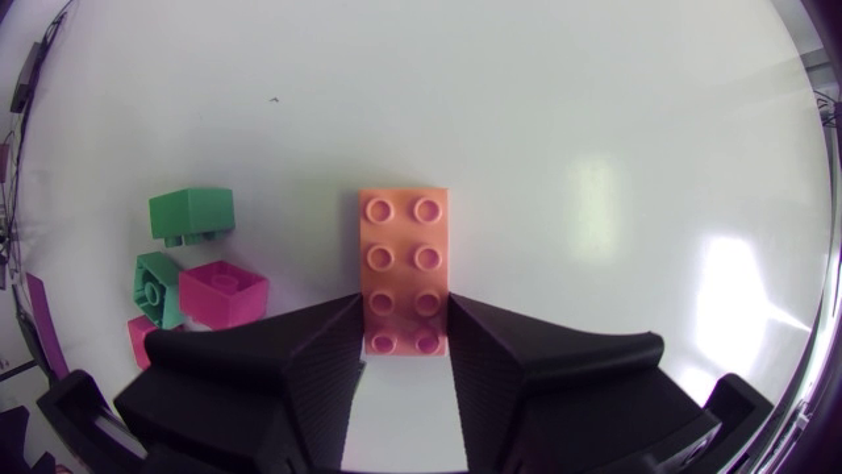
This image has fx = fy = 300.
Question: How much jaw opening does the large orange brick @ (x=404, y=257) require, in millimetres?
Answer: 32 millimetres

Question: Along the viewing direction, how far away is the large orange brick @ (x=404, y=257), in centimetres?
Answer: 10.7 centimetres

